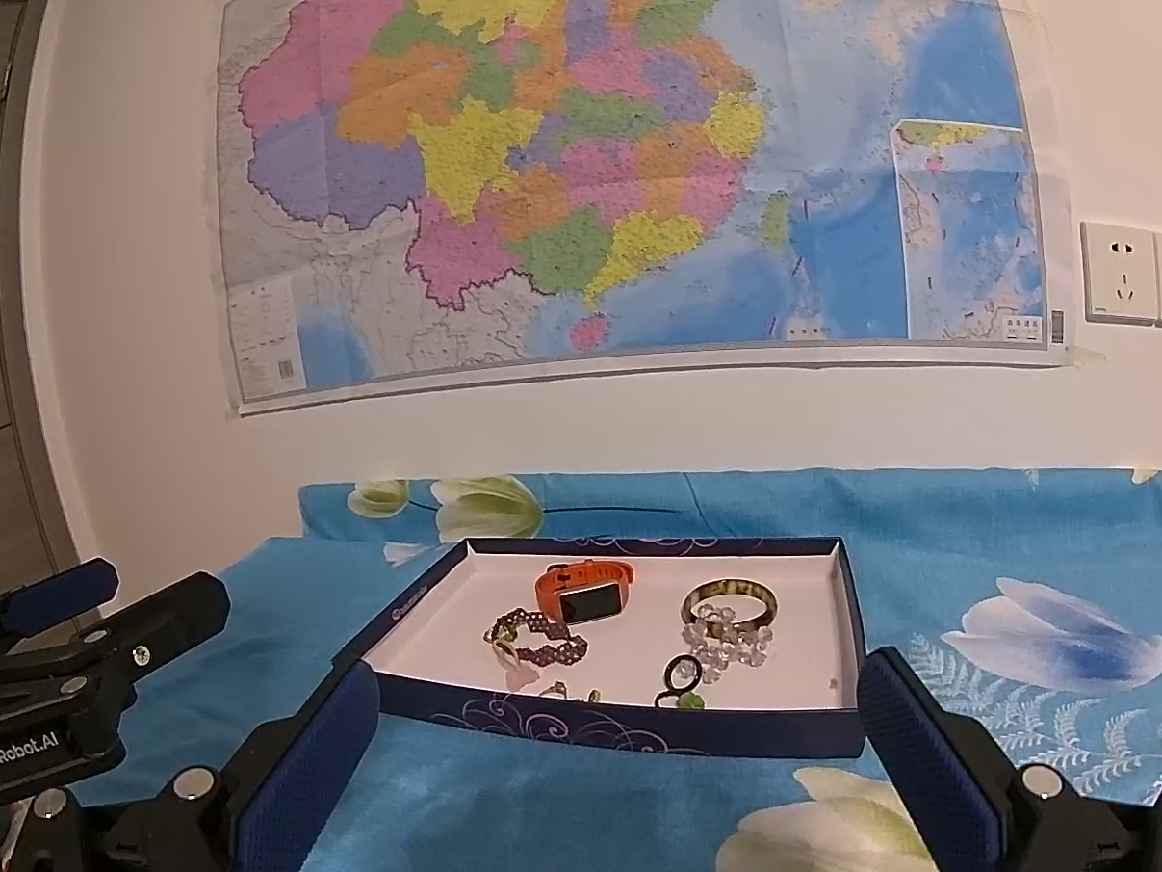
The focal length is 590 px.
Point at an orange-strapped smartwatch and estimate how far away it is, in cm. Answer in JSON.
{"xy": [581, 592], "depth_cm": 38.5}
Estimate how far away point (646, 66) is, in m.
0.410
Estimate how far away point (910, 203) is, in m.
0.398
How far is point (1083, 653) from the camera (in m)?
0.262
